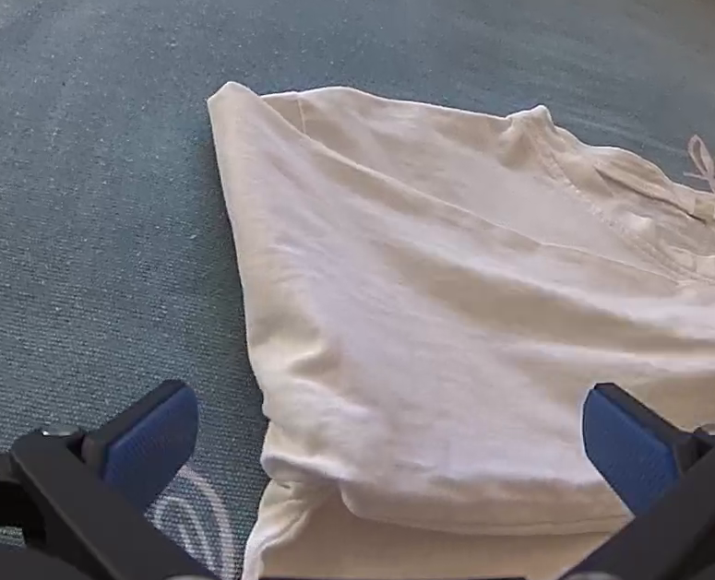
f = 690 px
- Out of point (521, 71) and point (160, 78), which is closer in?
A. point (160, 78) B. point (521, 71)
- A. point (160, 78)
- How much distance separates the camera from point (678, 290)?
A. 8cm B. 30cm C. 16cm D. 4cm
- B. 30cm
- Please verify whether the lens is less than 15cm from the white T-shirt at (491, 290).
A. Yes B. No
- B. No
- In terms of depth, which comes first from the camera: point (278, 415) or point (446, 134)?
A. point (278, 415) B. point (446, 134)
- A. point (278, 415)
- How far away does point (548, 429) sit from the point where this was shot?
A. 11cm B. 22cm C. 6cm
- B. 22cm
